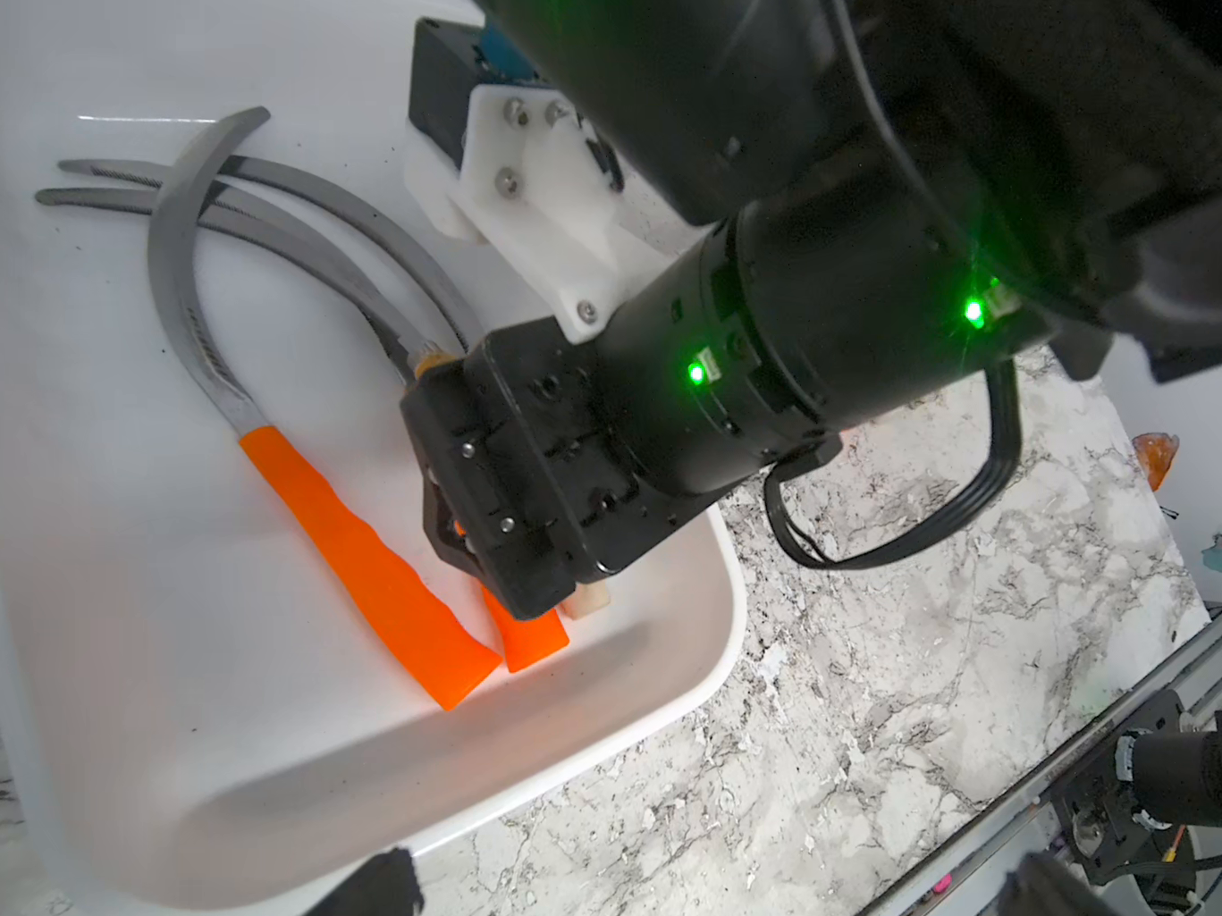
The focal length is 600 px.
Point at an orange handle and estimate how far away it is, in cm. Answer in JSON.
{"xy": [414, 622], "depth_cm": 27.4}
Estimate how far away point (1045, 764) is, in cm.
45.7
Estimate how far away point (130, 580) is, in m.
0.24
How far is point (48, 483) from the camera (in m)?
0.24
